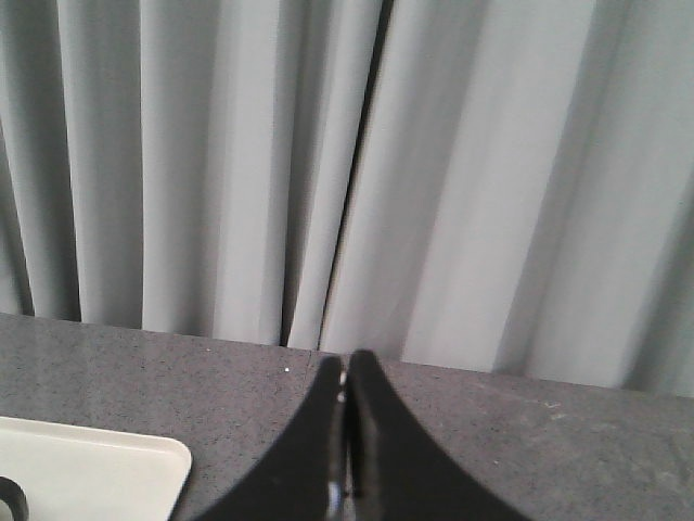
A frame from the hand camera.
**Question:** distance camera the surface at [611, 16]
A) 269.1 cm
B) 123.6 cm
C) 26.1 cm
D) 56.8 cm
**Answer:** D

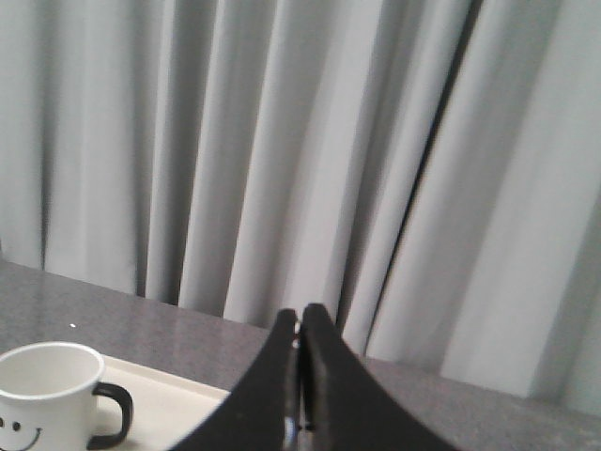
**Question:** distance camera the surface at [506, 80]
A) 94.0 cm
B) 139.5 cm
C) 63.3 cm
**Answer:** C

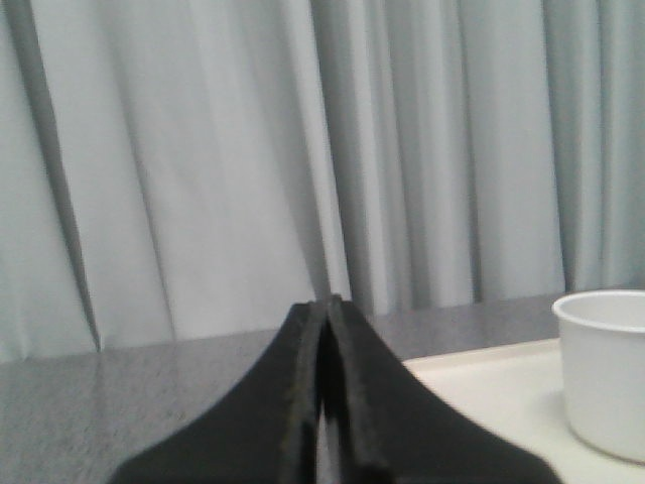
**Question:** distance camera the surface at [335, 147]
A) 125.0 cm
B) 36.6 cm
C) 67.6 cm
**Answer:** C

